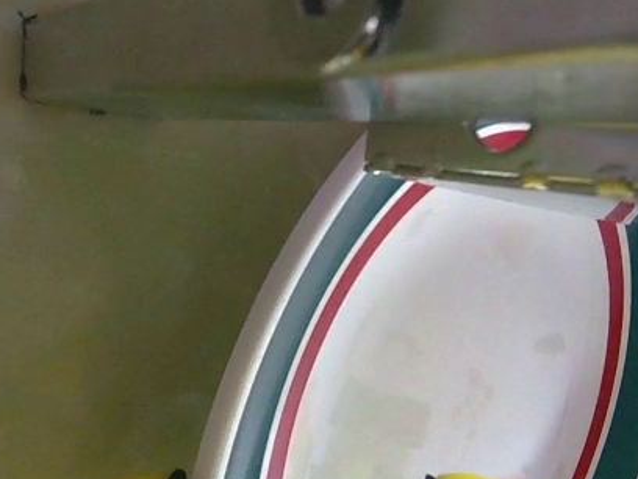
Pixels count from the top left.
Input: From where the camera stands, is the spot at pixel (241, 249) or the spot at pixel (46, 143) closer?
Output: The spot at pixel (46, 143).
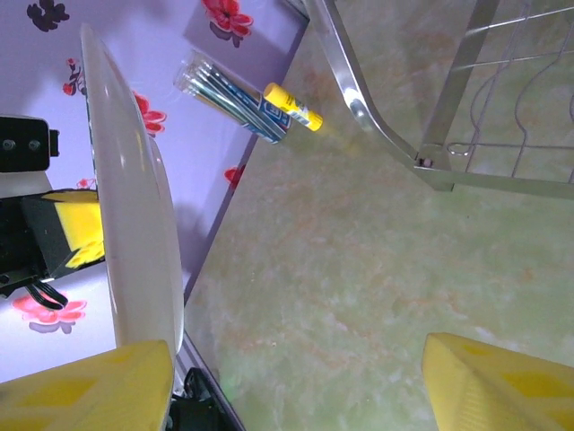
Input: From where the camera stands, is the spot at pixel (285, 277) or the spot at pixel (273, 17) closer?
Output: The spot at pixel (285, 277).
